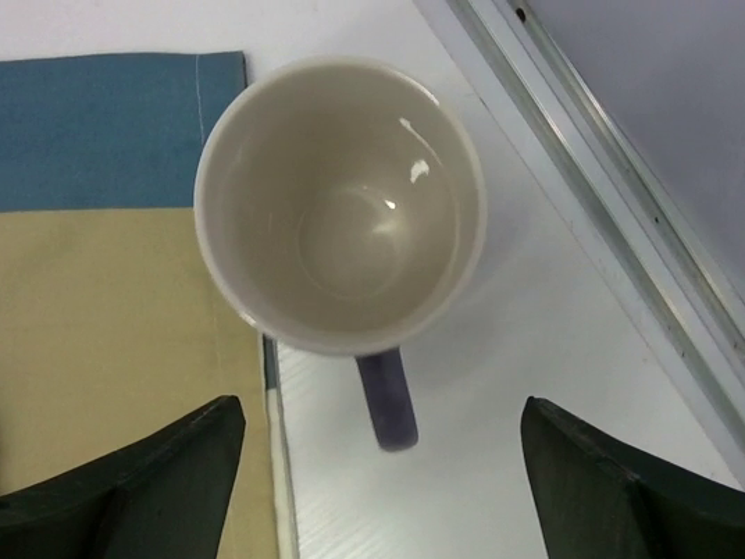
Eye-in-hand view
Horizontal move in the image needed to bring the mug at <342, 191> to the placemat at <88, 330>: left.
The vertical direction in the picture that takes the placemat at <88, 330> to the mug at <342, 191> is up.
